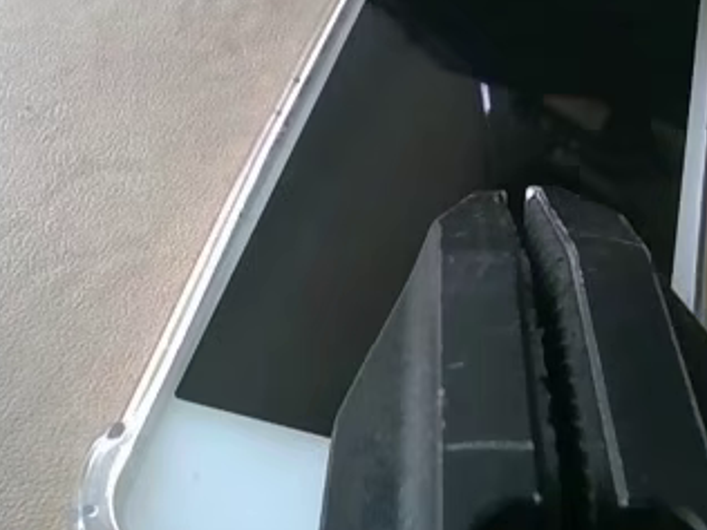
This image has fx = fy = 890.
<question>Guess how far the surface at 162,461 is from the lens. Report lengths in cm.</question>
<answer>approximately 9.6 cm</answer>
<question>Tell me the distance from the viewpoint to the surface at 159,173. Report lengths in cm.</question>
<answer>approximately 12.9 cm</answer>
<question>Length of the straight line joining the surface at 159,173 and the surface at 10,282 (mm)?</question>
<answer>approximately 25 mm</answer>
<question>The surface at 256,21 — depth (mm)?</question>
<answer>approximately 147 mm</answer>
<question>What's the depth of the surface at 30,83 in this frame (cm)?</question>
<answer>approximately 13.8 cm</answer>
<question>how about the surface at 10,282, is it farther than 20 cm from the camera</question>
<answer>nope</answer>
